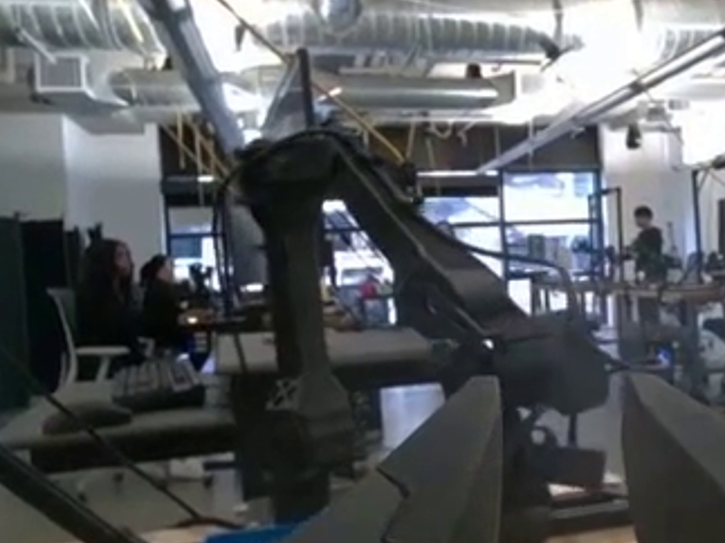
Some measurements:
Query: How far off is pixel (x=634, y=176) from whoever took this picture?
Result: Around 5.42 m
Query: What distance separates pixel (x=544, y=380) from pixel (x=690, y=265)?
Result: Around 5.05 m
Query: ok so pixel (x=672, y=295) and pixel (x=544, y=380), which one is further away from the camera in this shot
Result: Pixel (x=672, y=295)
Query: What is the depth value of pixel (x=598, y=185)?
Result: Around 5.53 m
